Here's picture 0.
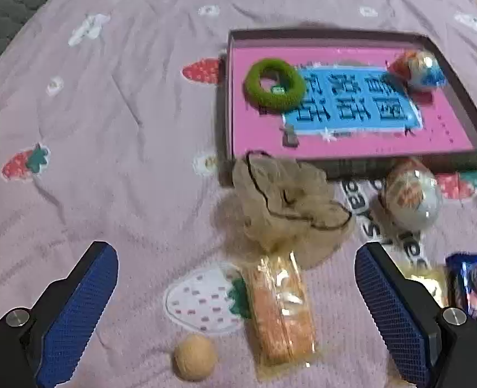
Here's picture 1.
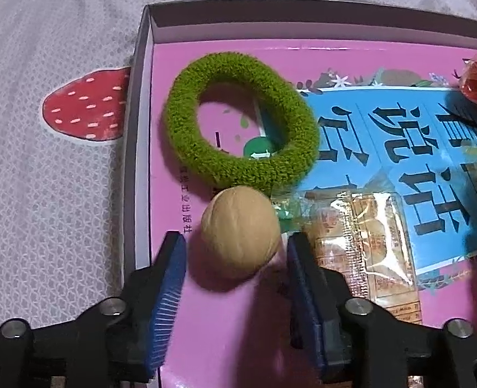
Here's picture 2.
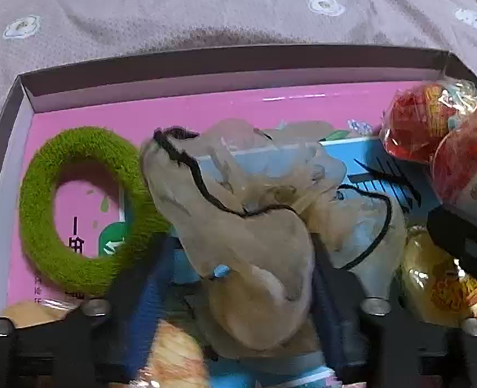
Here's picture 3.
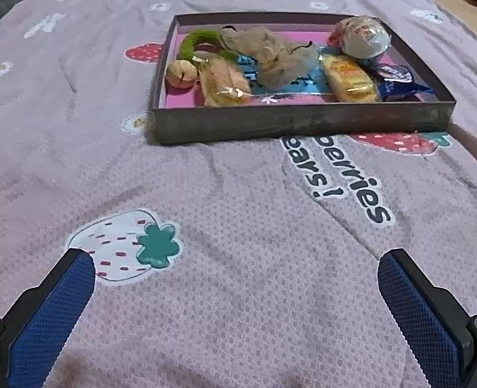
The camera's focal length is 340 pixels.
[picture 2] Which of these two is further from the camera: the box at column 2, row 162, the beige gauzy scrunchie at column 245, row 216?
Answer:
The box is further away.
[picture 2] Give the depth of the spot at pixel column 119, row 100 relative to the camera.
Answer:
Somewhere near 189 millimeters.
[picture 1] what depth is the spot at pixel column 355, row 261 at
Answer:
I'd say 115 millimeters.
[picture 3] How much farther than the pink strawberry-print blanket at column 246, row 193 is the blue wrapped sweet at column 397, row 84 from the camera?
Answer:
It's 67 millimeters deeper.
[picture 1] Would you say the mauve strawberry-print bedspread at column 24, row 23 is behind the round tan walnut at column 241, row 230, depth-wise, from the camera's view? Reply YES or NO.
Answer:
YES
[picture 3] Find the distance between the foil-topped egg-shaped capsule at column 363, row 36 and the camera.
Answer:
It's about 314 millimeters away.
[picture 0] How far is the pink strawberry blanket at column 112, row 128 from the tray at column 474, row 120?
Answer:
About 439 millimeters, straight-line.
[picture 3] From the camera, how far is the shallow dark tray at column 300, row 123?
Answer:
297 millimeters, roughly.
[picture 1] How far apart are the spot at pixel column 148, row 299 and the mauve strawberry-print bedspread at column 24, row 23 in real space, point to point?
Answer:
Around 245 millimeters, point to point.
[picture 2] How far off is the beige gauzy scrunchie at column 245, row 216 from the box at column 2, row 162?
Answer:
The distance is about 126 millimeters.
